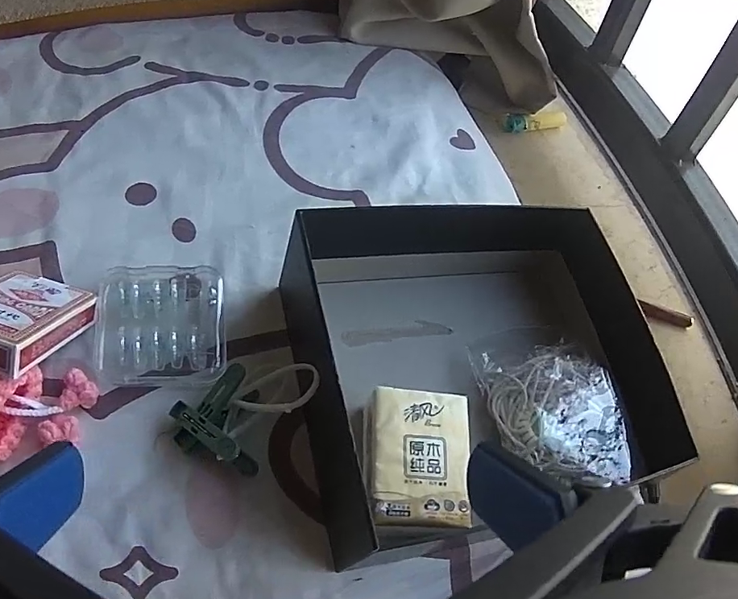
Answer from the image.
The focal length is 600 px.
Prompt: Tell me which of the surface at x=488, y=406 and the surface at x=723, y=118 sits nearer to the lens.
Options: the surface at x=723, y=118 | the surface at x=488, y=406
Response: the surface at x=488, y=406

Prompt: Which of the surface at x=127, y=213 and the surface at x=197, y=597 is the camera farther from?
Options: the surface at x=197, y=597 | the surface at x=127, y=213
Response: the surface at x=127, y=213

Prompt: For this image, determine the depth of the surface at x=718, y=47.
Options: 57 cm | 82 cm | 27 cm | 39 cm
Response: 39 cm

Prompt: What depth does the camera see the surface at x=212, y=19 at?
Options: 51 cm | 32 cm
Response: 51 cm

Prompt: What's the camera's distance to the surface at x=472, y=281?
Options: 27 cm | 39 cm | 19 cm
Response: 39 cm

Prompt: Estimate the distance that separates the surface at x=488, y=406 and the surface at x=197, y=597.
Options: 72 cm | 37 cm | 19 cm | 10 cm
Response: 19 cm

